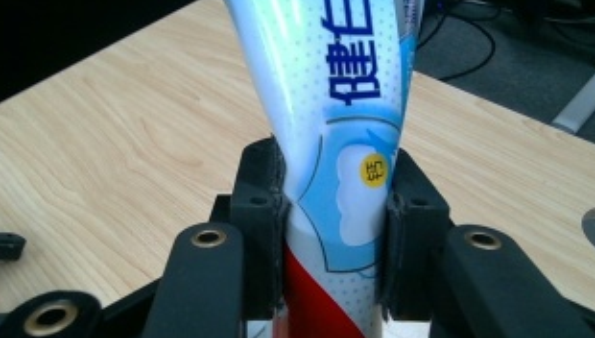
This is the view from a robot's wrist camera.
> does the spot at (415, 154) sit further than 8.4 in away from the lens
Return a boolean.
true
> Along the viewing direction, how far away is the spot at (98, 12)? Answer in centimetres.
82.3 cm from the camera.
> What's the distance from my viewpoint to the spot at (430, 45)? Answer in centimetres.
It's roughly 158.8 cm from the lens.
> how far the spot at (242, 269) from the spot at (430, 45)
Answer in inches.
About 66.1 in apart.
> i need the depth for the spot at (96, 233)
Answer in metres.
It's about 0.327 m away.
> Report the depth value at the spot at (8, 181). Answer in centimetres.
Its depth is about 36.7 cm.
